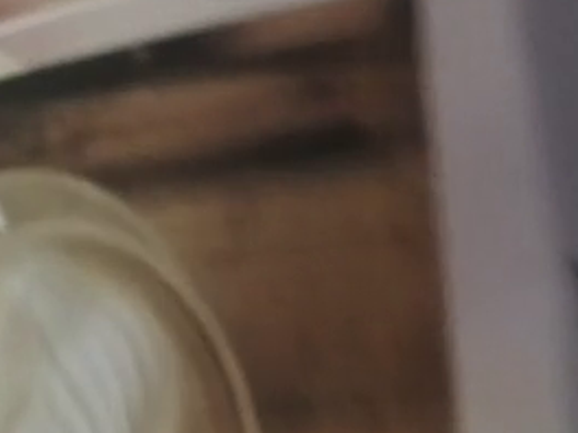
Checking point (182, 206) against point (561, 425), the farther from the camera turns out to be point (182, 206).
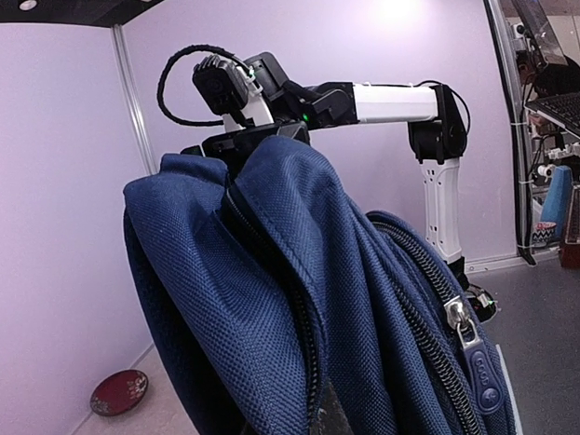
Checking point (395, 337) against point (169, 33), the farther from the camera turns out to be point (169, 33).
